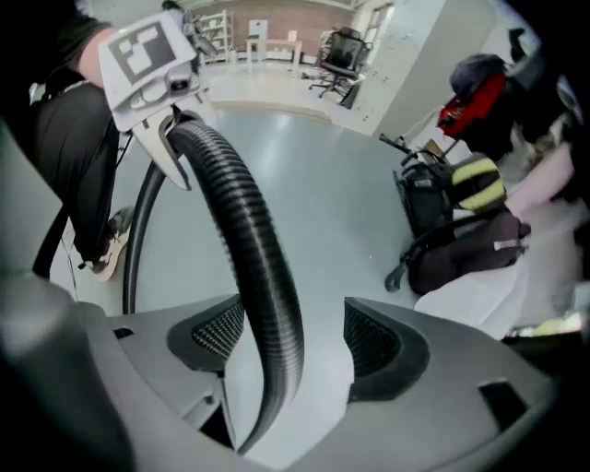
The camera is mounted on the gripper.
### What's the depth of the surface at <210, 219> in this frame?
0.388 m

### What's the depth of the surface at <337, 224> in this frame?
0.453 m

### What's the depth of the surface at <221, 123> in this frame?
0.561 m

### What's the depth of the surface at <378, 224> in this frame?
0.483 m

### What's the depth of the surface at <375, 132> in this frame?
1.028 m

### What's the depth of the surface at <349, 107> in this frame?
1.499 m

